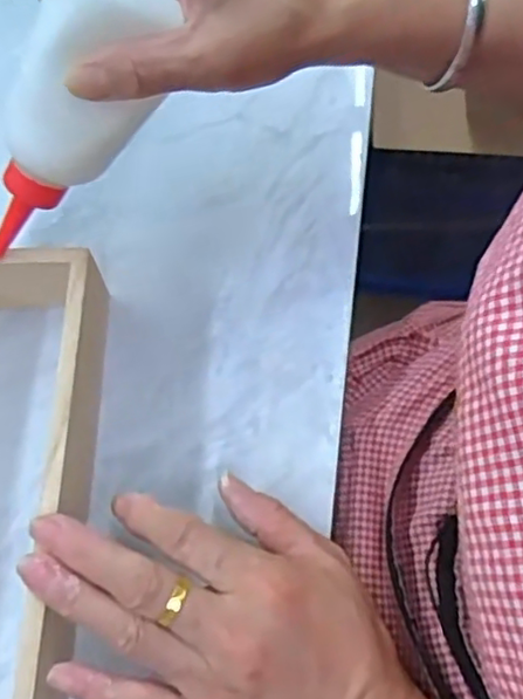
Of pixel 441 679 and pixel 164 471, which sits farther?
pixel 164 471

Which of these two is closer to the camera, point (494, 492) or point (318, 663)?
point (494, 492)

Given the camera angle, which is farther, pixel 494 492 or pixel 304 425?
pixel 304 425

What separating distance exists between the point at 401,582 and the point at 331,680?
72mm

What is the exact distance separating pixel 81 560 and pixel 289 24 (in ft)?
0.79

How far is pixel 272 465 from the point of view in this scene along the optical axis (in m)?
0.38

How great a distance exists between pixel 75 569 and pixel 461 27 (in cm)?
29.2

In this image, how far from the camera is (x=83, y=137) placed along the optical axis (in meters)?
0.31

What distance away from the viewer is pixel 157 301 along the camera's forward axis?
413 millimetres

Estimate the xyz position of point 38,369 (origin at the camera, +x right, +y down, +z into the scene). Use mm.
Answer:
(-127, 10, 398)

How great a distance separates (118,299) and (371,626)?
8.71 inches

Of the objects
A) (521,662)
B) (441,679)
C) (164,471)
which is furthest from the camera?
(164,471)

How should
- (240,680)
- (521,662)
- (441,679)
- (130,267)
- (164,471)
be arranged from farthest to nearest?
(130,267), (164,471), (441,679), (240,680), (521,662)

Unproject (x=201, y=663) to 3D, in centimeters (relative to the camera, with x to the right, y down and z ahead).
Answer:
(-2.4, 12.3, 29.2)

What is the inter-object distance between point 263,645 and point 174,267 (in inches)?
8.62

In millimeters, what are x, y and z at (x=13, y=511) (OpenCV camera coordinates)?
(-127, 81, 368)

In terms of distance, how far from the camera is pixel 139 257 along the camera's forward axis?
42.7 cm

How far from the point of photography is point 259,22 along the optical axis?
28.4 cm

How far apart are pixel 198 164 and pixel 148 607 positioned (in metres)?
0.27

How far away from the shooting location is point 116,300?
41.3 centimetres

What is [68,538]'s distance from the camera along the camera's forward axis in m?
0.30

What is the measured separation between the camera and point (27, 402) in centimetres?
39.2

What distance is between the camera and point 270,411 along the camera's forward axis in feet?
1.27
